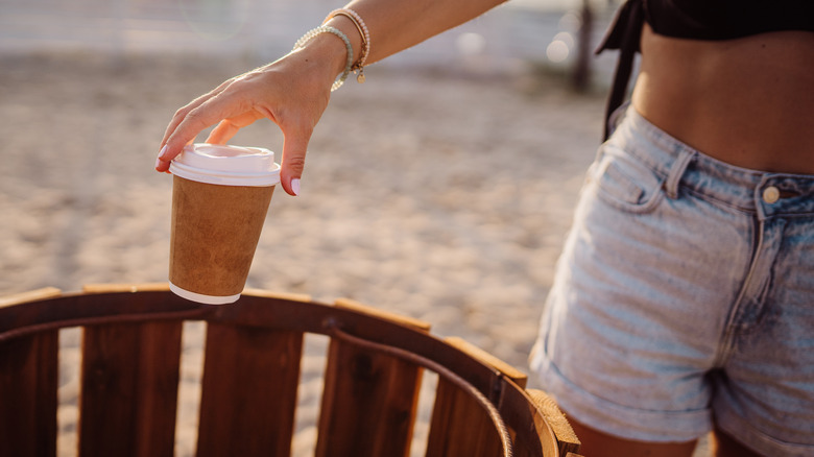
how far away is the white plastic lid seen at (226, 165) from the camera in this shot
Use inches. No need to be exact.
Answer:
Maybe 29in.
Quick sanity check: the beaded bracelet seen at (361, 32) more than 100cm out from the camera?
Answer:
no
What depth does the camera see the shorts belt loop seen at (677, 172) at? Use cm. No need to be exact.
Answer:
Roughly 84cm.
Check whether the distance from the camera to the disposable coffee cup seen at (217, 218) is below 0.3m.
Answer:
no
